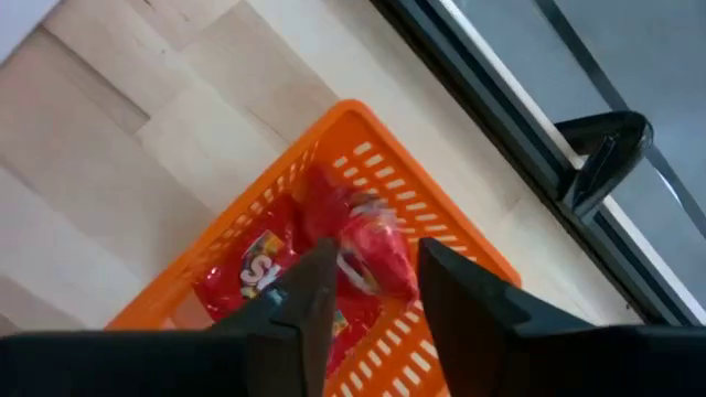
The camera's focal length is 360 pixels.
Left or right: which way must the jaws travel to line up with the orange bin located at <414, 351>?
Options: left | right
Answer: right
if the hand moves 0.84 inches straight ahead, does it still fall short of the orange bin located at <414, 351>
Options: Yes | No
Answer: Yes
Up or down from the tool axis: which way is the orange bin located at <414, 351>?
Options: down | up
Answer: down
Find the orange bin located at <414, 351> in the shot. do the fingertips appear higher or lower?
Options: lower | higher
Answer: higher
